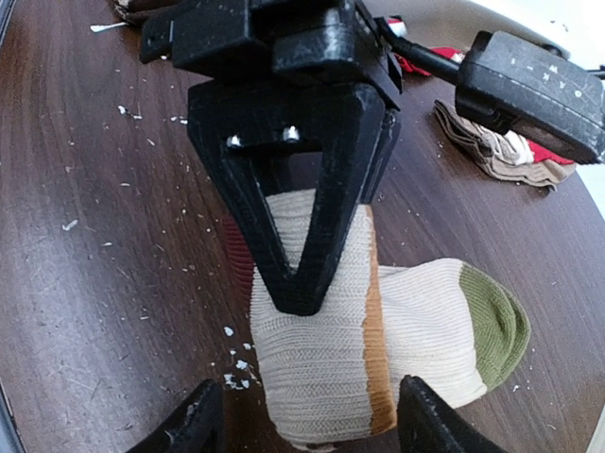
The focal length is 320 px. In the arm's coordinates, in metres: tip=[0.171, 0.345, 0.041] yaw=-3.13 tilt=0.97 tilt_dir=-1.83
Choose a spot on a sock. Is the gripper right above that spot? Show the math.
Sock: pixel (455, 327)
Where the gripper would land: (308, 396)
Offset right in the picture ≈ 0.080 m
Offset up in the picture ≈ 0.026 m
Picture right, in the arm's axes = (cos(yaw), sin(yaw)) = (cos(-3.13), sin(-3.13)) = (-1.000, -0.012)
Picture up, in the arm's axes = (-sin(yaw), cos(yaw)) = (0.012, -1.000)
Move = offset right × picture right + offset up × picture up = 0.080 × (-1.000, -0.012) + 0.026 × (0.012, -1.000) = (-0.080, -0.027) m
Goal = tip + move = (0.171, 0.345) + (-0.080, -0.027) = (0.091, 0.318) m
Distance to move = √((-0.080)² + (-0.027)²) = 0.084 m
Lined up (within 0.02 m)? 0.084 ≥ 0.02, so no
